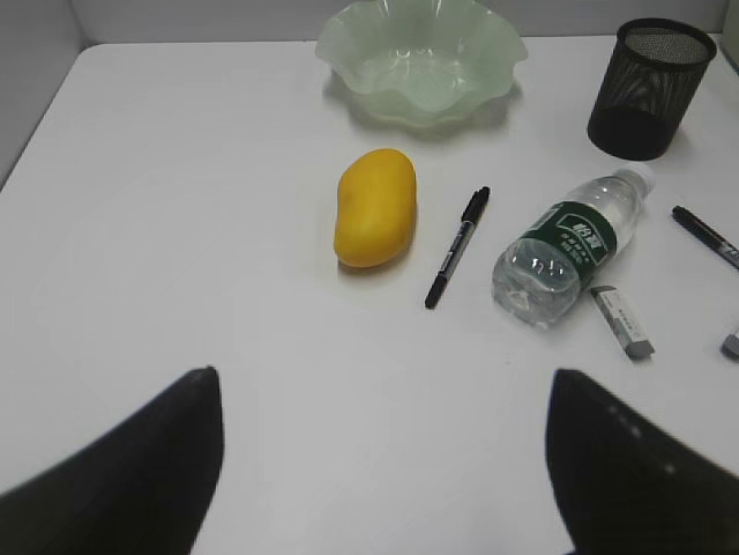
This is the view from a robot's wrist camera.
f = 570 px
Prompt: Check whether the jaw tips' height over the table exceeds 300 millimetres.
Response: No.

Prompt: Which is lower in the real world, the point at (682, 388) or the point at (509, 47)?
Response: point at (682, 388)

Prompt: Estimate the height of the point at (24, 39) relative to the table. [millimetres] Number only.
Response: 63

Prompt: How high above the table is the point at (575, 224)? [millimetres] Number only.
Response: 57

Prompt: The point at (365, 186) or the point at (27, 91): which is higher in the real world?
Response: point at (365, 186)

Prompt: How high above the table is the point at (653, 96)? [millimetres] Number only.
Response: 63

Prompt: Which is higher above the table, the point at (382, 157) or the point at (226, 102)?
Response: point at (382, 157)

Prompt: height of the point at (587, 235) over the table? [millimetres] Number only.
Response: 55

